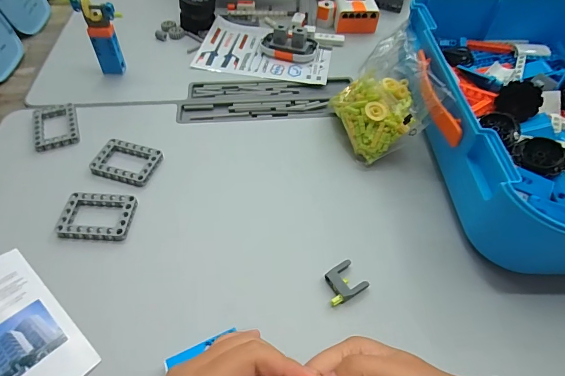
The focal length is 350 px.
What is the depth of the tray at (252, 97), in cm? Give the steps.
Endpoints: (180, 103), (333, 96)
Physical size ≈ 21.8 cm
Size in pixels = √((333 - 180)² + (103 - 96)²) = 153 px
Depth = focal length × physical size / size in pixels = 350 × 21.8 / 153 = 49.9 cm
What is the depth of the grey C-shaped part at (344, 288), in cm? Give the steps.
Endpoints: (333, 306), (368, 282)
Physical size ≈ 4.0 cm
Size in pixels = √((368 - 333)² + (306 - 282)²) = 42 px
Depth = focal length × physical size / size in pixels = 350 × 4.0 / 42 = 33.3 cm
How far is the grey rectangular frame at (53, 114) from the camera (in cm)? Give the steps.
Endpoints: (33, 131), (78, 124)
Physical size ≈ 5.7 cm
Size in pixels = √((78 - 33)² + (131 - 124)²) = 46 px
Depth = focal length × physical size / size in pixels = 350 × 5.7 / 46 = 43.4 cm
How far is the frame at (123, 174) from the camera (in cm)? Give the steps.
Endpoints: (96, 155), (155, 171)
Physical size ≈ 7.1 cm
Size in pixels = √((155 - 96)² + (171 - 155)²) = 61 px
Depth = focal length × physical size / size in pixels = 350 × 7.1 / 61 = 40.7 cm
